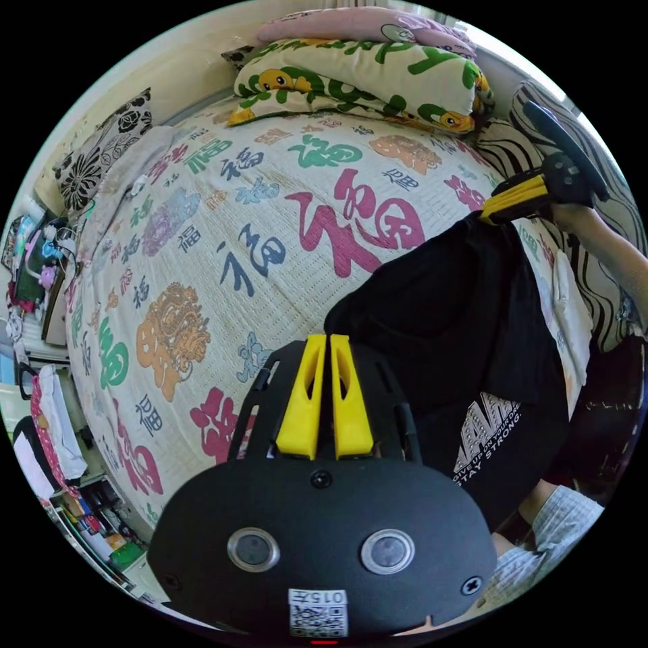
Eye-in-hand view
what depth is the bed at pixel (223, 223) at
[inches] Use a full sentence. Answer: From the viewpoint of this photo, the bed at pixel (223, 223) is 12 inches away.
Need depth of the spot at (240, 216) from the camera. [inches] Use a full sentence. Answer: The camera is separated from the spot at (240, 216) by 12 inches.
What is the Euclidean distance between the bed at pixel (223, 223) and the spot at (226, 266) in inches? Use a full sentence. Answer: The distance from the bed at pixel (223, 223) to the spot at (226, 266) is 4 inches.
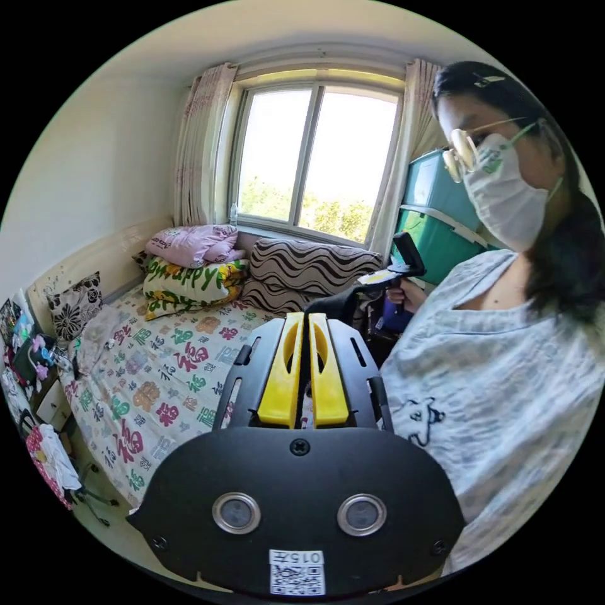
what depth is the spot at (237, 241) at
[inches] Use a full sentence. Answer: From the viewpoint of this photo, the spot at (237, 241) is 63 inches away.
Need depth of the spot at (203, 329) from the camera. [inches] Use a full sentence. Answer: The camera is separated from the spot at (203, 329) by 49 inches.
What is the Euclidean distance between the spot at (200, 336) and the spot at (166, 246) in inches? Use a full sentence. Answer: The distance from the spot at (200, 336) to the spot at (166, 246) is 35 inches.
